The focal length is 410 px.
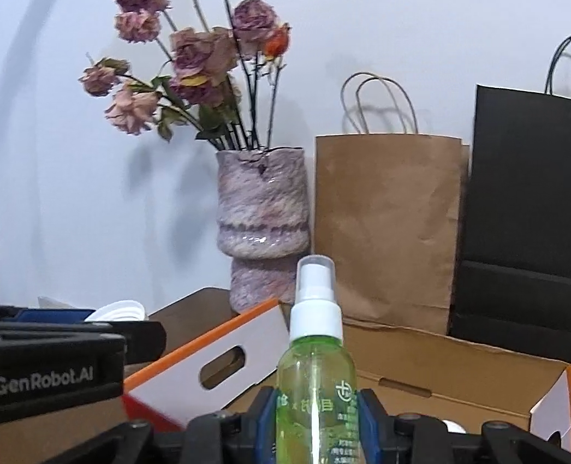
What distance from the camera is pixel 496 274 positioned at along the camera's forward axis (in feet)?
1.327

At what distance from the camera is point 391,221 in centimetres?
50.3

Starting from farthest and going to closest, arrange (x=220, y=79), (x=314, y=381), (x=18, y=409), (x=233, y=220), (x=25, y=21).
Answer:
(x=25, y=21), (x=233, y=220), (x=220, y=79), (x=314, y=381), (x=18, y=409)

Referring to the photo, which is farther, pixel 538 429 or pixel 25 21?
pixel 25 21

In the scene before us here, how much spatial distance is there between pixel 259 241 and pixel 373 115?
0.241 metres

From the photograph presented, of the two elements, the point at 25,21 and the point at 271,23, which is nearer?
the point at 271,23

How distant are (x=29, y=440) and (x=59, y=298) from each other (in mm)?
873

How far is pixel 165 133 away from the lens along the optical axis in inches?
21.27

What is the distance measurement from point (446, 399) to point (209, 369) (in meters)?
0.241

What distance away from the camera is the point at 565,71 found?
0.413 meters

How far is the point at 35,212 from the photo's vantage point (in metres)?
1.047

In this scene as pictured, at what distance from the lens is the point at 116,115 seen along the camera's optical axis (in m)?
0.484

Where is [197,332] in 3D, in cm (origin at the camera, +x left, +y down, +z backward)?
(12.2, 13.5, -53.7)

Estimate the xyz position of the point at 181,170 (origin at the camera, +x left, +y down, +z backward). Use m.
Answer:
(0.195, -0.120, -0.745)

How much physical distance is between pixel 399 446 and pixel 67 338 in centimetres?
9.2

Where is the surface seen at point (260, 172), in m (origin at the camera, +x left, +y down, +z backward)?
(0.032, -0.076, -0.516)

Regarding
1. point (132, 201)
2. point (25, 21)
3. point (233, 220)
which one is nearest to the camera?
point (233, 220)

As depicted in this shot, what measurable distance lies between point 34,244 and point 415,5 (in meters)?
1.167

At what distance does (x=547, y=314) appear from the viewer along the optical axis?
378 millimetres

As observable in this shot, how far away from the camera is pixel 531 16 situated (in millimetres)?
418

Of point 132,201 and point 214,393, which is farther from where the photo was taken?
point 132,201

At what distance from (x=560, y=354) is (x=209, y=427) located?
449 millimetres

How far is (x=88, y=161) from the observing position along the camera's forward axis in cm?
88.0
